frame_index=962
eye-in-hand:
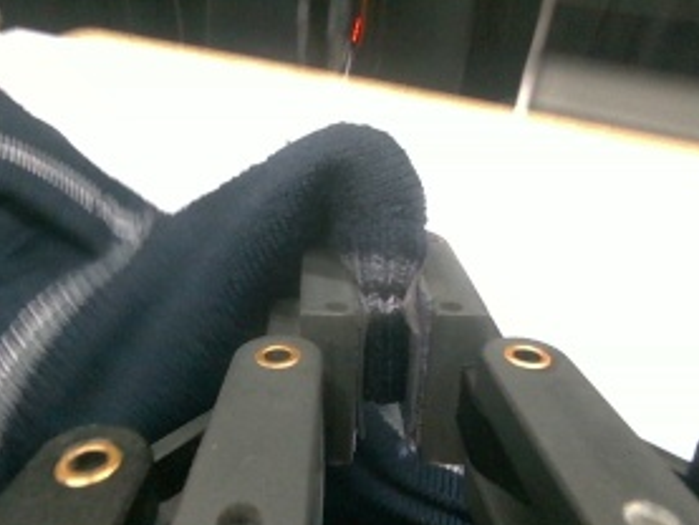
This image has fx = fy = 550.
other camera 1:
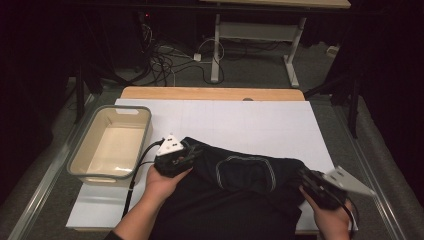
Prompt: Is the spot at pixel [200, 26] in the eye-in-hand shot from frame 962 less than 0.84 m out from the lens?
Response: No

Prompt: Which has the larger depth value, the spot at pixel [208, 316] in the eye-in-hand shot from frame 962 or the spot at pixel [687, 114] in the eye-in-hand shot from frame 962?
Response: The spot at pixel [687, 114] in the eye-in-hand shot from frame 962

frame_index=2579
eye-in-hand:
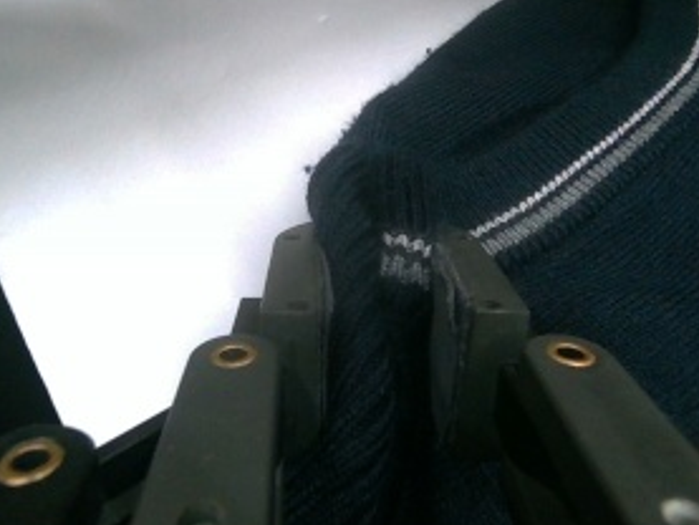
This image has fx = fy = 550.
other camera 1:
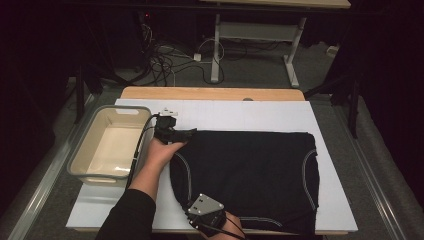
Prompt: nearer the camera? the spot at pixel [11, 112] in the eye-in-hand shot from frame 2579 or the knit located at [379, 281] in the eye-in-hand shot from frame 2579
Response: The knit located at [379, 281] in the eye-in-hand shot from frame 2579

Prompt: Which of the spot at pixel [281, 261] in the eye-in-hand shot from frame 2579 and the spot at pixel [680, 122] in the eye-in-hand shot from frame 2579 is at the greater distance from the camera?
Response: The spot at pixel [680, 122] in the eye-in-hand shot from frame 2579

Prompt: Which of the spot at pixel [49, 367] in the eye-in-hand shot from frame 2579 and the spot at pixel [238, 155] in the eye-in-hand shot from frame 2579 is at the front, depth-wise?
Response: The spot at pixel [49, 367] in the eye-in-hand shot from frame 2579

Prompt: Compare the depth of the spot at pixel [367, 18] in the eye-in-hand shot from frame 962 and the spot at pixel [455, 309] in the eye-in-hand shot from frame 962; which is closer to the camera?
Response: The spot at pixel [455, 309] in the eye-in-hand shot from frame 962

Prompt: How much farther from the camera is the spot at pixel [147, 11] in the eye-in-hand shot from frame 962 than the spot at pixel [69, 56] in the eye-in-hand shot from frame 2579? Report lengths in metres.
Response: 1.29 m

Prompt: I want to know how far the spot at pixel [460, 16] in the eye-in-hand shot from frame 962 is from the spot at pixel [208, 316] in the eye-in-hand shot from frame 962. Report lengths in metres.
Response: 1.70 m

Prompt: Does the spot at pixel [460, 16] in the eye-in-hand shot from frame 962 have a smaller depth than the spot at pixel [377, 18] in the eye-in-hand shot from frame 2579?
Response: No

